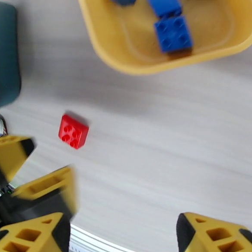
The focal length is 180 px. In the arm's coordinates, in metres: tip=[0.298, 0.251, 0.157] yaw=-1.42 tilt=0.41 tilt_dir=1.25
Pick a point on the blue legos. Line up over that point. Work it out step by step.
Blue legos: at (173, 32)
Going straight down, the gripper lands at: (170, 141)
Error right in the image ≈ 0.006 m
Error up in the image ≈ 0.120 m
Image right, in the arm's axes = (cos(yaw), sin(yaw)) = (cos(-1.42), sin(-1.42)) = (0.150, -0.989)
Image up, in the arm's axes = (-sin(yaw), cos(yaw)) = (0.989, 0.150)
Move = error right × image right + error up × image up = 0.006 × (0.150, -0.989) + 0.120 × (0.989, 0.150) = (0.120, 0.012) m
Goal = tip + move = (0.298, 0.251) + (0.120, 0.012) = (0.418, 0.263) m
Distance to move = √(0.120² + 0.012²) = 0.121 m
Lined up before moving (within 0.02 m)? 0.121 ≥ 0.02, so no
